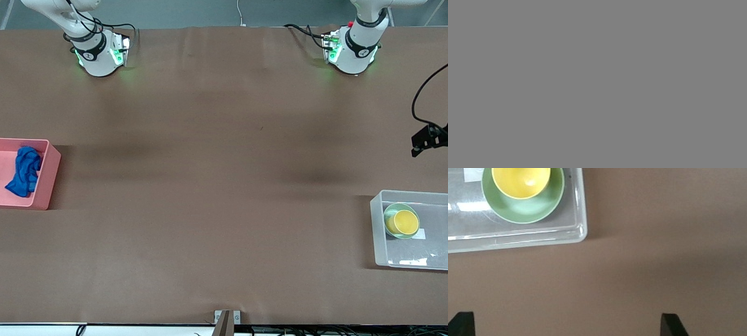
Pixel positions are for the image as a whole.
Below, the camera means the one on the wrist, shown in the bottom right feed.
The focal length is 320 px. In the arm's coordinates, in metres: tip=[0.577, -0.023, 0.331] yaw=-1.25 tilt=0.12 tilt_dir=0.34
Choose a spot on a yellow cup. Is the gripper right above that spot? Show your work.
Yellow cup: pixel (522, 169)
Spot straight below the gripper: (582, 258)
Error right in the image ≈ -0.079 m
Error up in the image ≈ 0.132 m
Image right, in the arm's axes = (cos(yaw), sin(yaw)) = (cos(-1.25), sin(-1.25)) = (0.315, -0.949)
Image up, in the arm's axes = (-sin(yaw), cos(yaw)) = (0.949, 0.315)
Move = error right · image right + error up · image up = -0.079 · (0.315, -0.949) + 0.132 · (0.949, 0.315) = (0.100, 0.117) m
Goal = tip + move = (0.577, -0.023) + (0.100, 0.117) = (0.677, 0.094) m
Length of the move = √(0.100² + 0.117²) = 0.154 m
Lined up (within 0.02 m)? 0.154 ≥ 0.02, so no
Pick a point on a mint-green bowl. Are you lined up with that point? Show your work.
Mint-green bowl: pixel (507, 207)
Spot straight below the gripper: (582, 258)
Error right in the image ≈ -0.113 m
Error up in the image ≈ 0.082 m
Image right, in the arm's axes = (cos(yaw), sin(yaw)) = (cos(-1.25), sin(-1.25)) = (0.315, -0.949)
Image up, in the arm's axes = (-sin(yaw), cos(yaw)) = (0.949, 0.315)
Move = error right · image right + error up · image up = -0.113 · (0.315, -0.949) + 0.082 · (0.949, 0.315) = (0.042, 0.133) m
Goal = tip + move = (0.577, -0.023) + (0.042, 0.133) = (0.619, 0.110) m
Length of the move = √(0.042² + 0.133²) = 0.139 m
Lined up (within 0.02 m)? 0.139 ≥ 0.02, so no
